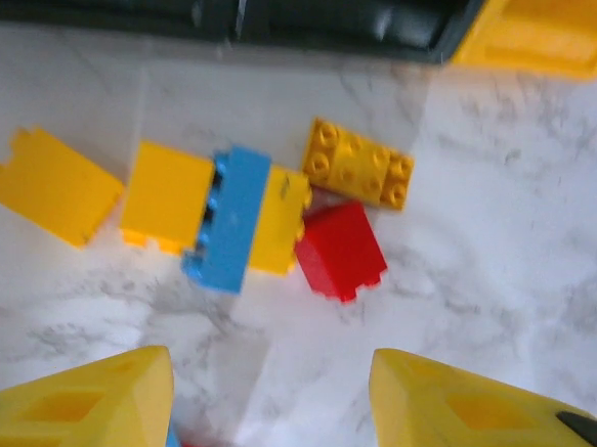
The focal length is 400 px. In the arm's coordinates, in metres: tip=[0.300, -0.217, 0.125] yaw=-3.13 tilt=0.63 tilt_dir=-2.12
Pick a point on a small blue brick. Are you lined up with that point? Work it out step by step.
Small blue brick: pixel (218, 261)
Going straight down, the gripper lands at: (190, 303)
Offset right in the picture ≈ 0.006 m
Offset up in the picture ≈ 0.023 m
Picture right, in the arm's axes = (cos(yaw), sin(yaw)) = (cos(-3.13), sin(-3.13)) = (-1.000, -0.012)
Picture up, in the arm's axes = (-sin(yaw), cos(yaw)) = (0.012, -1.000)
Move = offset right * picture right + offset up * picture up = 0.006 * (-1.000, -0.012) + 0.023 * (0.012, -1.000) = (-0.006, -0.023) m
Target = tip + move = (0.300, -0.217) + (-0.006, -0.023) = (0.294, -0.240) m
Length of the move = sqrt((-0.006)^2 + (-0.023)^2) = 0.024 m
Lined up (within 0.02 m)? 0.024 >= 0.02, so no
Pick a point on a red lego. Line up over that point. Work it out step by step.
Red lego: pixel (338, 253)
Going straight down, the gripper lands at: (190, 303)
Offset right in the picture ≈ 0.063 m
Offset up in the picture ≈ 0.026 m
Picture right, in the arm's axes = (cos(yaw), sin(yaw)) = (cos(-3.13), sin(-3.13)) = (-1.000, -0.012)
Picture up, in the arm's axes = (-sin(yaw), cos(yaw)) = (0.012, -1.000)
Move = offset right * picture right + offset up * picture up = 0.063 * (-1.000, -0.012) + 0.026 * (0.012, -1.000) = (-0.063, -0.027) m
Target = tip + move = (0.300, -0.217) + (-0.063, -0.027) = (0.237, -0.244) m
Length of the move = sqrt((-0.063)^2 + (-0.027)^2) = 0.069 m
Lined up before the move (within 0.02 m)? 0.069 >= 0.02, so no
